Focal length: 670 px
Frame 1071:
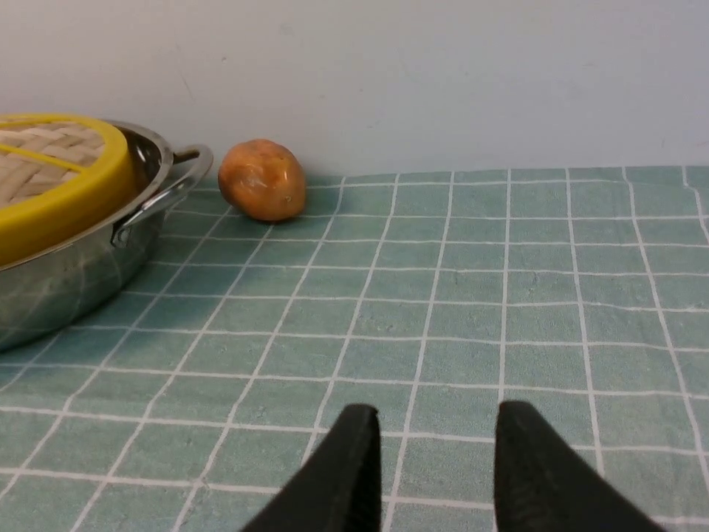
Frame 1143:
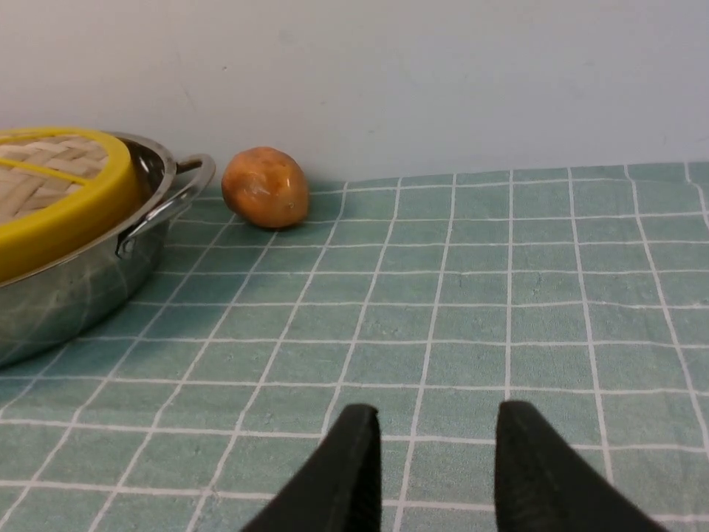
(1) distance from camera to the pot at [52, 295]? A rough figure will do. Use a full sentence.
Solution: The distance between the camera and the pot at [52, 295] comes out to 38 cm.
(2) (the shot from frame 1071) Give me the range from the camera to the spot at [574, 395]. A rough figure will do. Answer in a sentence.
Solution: The camera is separated from the spot at [574, 395] by 32 cm.
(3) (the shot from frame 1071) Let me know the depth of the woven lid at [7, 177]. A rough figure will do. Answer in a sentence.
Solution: The distance between the lens and the woven lid at [7, 177] is 42 cm.
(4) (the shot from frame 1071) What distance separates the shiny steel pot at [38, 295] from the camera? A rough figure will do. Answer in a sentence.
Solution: The range from the camera to the shiny steel pot at [38, 295] is 38 cm.
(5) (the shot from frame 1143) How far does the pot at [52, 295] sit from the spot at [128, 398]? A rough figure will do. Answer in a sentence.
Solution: The actual distance between the spot at [128, 398] and the pot at [52, 295] is close to 7 cm.
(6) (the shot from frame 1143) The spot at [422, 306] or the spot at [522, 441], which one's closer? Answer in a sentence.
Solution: Checking the spot at [522, 441] against the spot at [422, 306], the one with less depth is the spot at [522, 441].
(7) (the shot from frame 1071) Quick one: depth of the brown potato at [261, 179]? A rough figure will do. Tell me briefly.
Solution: The depth of the brown potato at [261, 179] is 51 cm.
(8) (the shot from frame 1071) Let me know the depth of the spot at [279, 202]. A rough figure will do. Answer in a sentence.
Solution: The camera sees the spot at [279, 202] at a depth of 52 cm.
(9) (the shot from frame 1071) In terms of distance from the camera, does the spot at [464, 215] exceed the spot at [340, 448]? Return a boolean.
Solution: True
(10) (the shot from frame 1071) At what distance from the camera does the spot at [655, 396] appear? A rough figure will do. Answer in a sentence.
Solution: Relative to the camera, the spot at [655, 396] sits at a depth of 31 cm.
